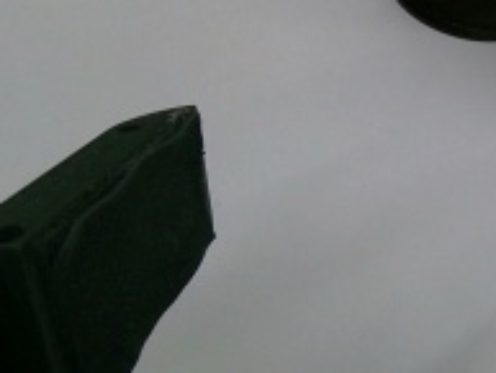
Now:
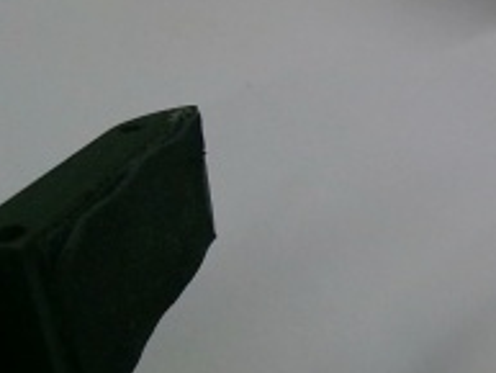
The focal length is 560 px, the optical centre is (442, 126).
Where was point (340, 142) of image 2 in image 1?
[324, 286]
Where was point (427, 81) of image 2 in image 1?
[449, 187]
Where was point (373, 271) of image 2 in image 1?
out of view
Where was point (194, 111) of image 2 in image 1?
on the gripper
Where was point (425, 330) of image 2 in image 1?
out of view
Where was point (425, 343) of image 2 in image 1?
out of view
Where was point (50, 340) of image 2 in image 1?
on the gripper
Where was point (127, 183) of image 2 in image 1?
on the gripper
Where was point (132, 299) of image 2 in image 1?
on the gripper
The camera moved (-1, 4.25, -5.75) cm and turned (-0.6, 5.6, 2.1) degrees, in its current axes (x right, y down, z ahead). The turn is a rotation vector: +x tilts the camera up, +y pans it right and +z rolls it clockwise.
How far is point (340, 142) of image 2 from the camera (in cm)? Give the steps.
Match in image 1: (324, 286)
Lens distortion: small
Without the rotation = (324, 286) rotated by (0.6, -5.6, -2.1) degrees = (272, 289)
Parallax in y = 289 − 142 = 147 px
Pixels from centre = 289 − 126 = 163 px
Depth = (focal length × move down − pixels from centre × move ahead) / parallax = (560 × 4.25 − 163 × (-5.75)) / 147 = (2380 − (-937.25)) / 147 = 3317.25 / 147 = 22.6 cm
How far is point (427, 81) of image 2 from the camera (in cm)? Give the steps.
Match in image 1: (449, 187)
Lens distortion: small
Without the rotation = (449, 187) rotated by (0.6, -5.6, -2.1) degrees = (396, 182)
Parallax in y = 182 − 81 = 101 px
Pixels from centre = 182 − 126 = 56 px
Depth = (focal length × move down − pixels from centre × move ahead) / parallax = (560 × 4.25 − 56 × (-5.75)) / 101 = (2380 − (-322)) / 101 = 2702 / 101 = 26.8 cm
